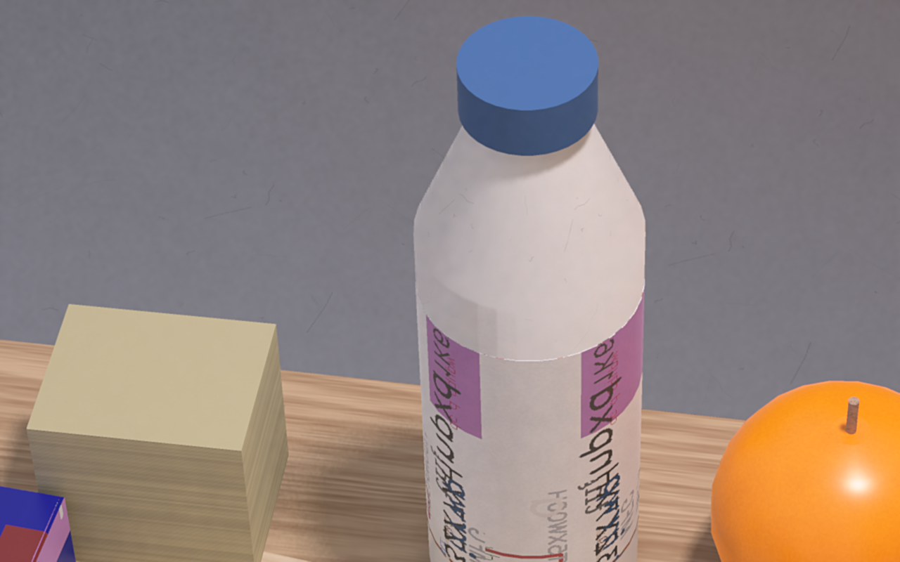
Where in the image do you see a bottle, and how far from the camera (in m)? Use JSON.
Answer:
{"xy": [530, 312], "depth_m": 0.671}

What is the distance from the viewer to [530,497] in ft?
2.35

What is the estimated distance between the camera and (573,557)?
0.73m

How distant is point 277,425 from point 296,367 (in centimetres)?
112.5

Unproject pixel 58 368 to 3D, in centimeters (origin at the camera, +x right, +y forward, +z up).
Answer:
(-9.5, 74.9, -2.1)

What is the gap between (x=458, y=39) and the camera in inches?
82.90

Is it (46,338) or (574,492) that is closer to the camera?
(574,492)

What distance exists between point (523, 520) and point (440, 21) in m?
1.42

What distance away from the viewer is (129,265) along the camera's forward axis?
1.96 m

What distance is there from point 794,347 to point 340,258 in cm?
29.2

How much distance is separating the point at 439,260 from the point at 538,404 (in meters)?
0.04

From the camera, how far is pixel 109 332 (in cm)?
75.7

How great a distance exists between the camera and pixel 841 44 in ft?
6.86

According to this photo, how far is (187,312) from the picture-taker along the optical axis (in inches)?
76.03

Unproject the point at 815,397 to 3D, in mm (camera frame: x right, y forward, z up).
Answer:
(86, 727, -27)

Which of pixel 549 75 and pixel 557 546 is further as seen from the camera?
pixel 557 546

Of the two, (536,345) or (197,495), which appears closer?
(536,345)

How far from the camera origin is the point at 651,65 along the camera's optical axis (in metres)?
2.08
